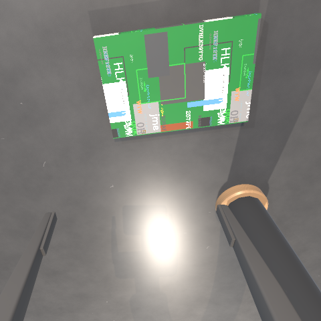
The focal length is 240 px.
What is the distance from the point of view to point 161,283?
0.581 metres

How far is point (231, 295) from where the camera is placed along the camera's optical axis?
2.081ft

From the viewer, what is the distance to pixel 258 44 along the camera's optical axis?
1.054ft

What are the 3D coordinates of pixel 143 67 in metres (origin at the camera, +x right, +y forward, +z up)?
(-0.022, 0.304, 0.118)

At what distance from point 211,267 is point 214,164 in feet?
0.923

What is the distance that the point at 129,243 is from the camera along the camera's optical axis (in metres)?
0.495

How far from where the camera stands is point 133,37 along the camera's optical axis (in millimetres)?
285

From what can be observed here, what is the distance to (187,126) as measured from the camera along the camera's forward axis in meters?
0.354

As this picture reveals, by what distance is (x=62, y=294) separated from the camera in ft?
1.872

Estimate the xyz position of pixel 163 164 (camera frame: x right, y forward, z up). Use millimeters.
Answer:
(4, 402, -7)

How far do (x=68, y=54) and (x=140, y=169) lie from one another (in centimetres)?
20.1

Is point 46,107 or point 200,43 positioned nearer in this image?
point 200,43

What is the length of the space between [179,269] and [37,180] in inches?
14.57

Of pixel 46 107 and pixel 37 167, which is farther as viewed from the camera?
pixel 37 167

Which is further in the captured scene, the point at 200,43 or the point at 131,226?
the point at 131,226

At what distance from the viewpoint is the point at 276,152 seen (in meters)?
0.413

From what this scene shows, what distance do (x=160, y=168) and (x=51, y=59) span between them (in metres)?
0.228

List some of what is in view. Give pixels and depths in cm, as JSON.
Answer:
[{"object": "book", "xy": [179, 75], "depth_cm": 31.4}]
